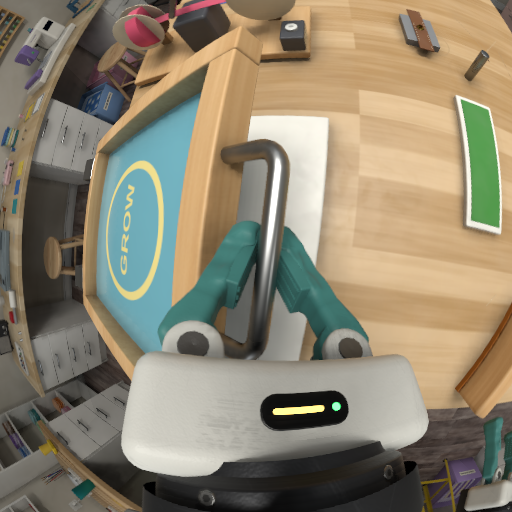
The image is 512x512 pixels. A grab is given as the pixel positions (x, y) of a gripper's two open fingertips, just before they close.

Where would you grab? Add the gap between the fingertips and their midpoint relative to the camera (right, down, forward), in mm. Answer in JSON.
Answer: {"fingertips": [[396, 27], [439, 38]], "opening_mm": 82, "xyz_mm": [275, -378, 201]}

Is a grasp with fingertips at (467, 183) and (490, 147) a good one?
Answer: No

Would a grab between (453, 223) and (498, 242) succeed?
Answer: No

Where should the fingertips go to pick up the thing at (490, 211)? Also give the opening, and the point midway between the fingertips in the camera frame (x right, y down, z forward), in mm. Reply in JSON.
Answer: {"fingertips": [[455, 153], [501, 169]], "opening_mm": 90, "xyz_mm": [312, -132, 205]}

